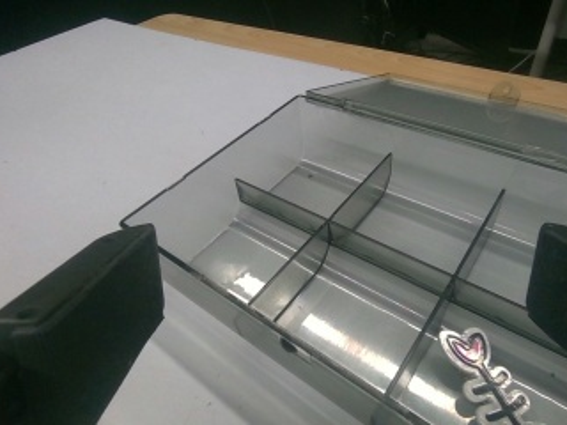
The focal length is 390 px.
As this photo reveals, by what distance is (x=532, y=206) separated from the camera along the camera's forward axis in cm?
17.0

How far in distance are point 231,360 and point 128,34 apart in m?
0.486

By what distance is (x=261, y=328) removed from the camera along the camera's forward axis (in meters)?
0.126

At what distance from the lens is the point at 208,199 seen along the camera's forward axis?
0.195 metres

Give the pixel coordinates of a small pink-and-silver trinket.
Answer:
(482, 376)

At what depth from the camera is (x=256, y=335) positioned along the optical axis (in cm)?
13.9

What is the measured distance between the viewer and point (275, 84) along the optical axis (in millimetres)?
347

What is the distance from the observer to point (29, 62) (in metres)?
0.464

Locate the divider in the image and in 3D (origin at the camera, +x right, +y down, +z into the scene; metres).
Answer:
[445,293], at (0.060, 0.030, 0.140)

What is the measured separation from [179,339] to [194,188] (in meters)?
0.068

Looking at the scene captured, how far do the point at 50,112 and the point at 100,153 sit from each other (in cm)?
10.6

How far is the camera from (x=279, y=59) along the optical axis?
387 millimetres

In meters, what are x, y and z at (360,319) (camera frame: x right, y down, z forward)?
(0.033, 0.045, 0.162)

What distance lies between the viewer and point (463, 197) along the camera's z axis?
192mm

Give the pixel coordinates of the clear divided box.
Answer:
(218,167)

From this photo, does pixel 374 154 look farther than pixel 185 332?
Yes

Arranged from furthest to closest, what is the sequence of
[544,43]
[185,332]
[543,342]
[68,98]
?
[544,43], [68,98], [185,332], [543,342]

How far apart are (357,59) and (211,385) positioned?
32.7 cm

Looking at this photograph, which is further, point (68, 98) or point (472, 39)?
point (472, 39)

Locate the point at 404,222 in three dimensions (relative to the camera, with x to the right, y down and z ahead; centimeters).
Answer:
(6.4, 0.5, 19.8)
